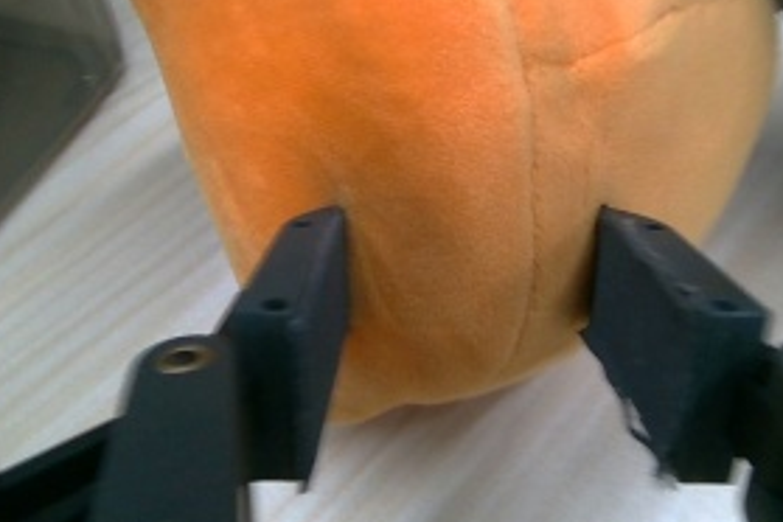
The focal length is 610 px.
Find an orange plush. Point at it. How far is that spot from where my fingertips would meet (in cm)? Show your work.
Where the fingertips would meet: at (476, 262), depth ≈ 11.2 cm
Orange plush: at (467, 63), depth ≈ 9.8 cm
Ahead = object depth − fingertip depth = 9.8 − 11.2 = -1.4 cm
Right of the fingertips ≈ -0.3 cm
Down from the fingertips ≈ -3.3 cm
Straight-line distance = √(ahead² + right² + down²) = √((-1.4)² + (-0.3)² + (-3.3)²) = 3.6 cm
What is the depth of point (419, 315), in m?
0.098
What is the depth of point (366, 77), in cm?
10.1
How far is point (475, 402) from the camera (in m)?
0.153
